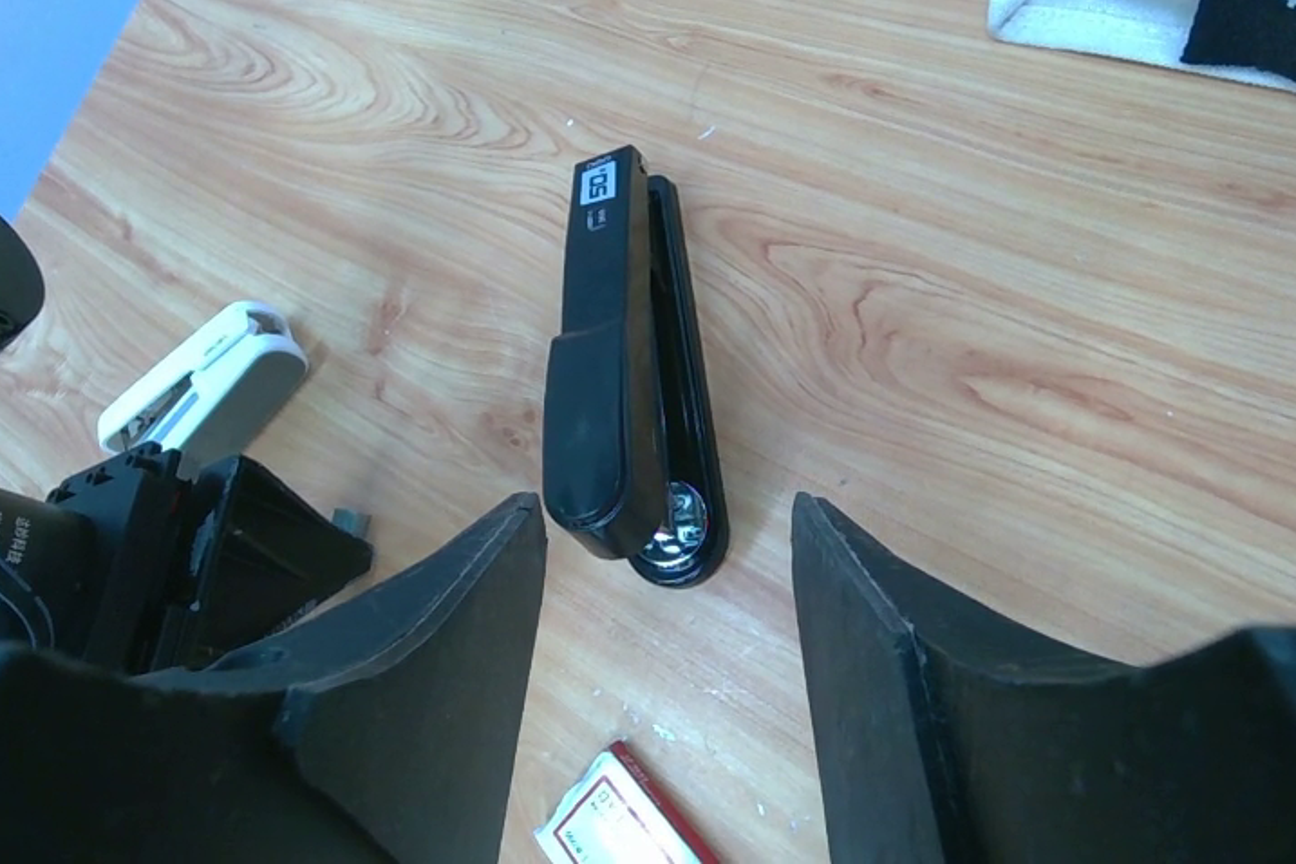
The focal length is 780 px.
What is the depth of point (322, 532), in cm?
28.5
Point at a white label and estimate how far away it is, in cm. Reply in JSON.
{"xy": [597, 185], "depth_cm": 26.6}
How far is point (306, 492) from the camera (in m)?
0.335
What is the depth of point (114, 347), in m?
0.411
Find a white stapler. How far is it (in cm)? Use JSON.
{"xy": [197, 407], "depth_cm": 33.1}
